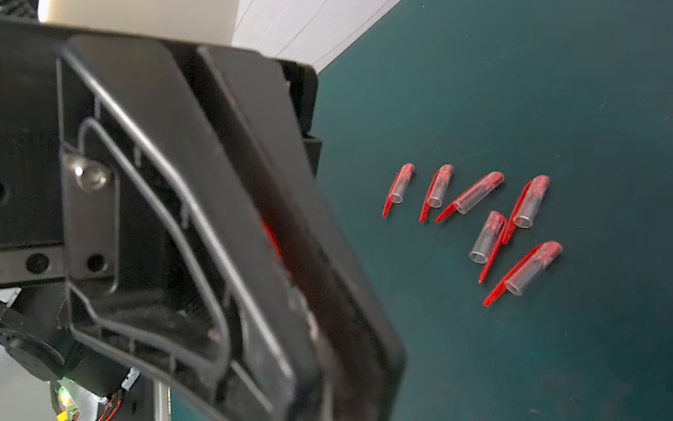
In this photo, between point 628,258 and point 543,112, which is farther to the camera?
point 543,112

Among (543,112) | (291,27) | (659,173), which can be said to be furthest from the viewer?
(291,27)

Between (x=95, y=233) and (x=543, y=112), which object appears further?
(x=543, y=112)

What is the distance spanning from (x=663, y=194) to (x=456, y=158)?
13.3 cm

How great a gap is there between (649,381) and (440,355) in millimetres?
92

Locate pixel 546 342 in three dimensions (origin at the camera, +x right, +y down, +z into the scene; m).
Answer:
(0.108, 0.068, 0.256)

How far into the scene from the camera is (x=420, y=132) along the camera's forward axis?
432mm

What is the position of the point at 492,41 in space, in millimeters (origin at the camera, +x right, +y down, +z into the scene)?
(139, -145, 469)

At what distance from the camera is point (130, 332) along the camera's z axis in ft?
0.283

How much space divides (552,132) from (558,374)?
6.88 inches

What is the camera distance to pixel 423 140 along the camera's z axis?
42.2cm

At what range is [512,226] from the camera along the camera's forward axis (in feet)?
1.025

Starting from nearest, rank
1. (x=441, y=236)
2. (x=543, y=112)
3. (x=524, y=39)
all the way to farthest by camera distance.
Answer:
(x=441, y=236)
(x=543, y=112)
(x=524, y=39)

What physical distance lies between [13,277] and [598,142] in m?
0.344

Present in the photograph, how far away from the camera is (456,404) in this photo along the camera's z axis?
0.252 metres

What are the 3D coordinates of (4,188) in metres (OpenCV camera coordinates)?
(-0.084, -0.006, 0.095)

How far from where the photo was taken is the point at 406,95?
48.5cm

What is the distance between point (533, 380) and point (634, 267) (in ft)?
0.253

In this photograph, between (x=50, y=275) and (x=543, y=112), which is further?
(x=543, y=112)

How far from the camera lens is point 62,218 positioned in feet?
0.340

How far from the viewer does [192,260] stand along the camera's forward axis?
75 millimetres

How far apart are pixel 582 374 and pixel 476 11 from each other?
0.393 meters

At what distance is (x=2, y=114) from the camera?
8.9 centimetres
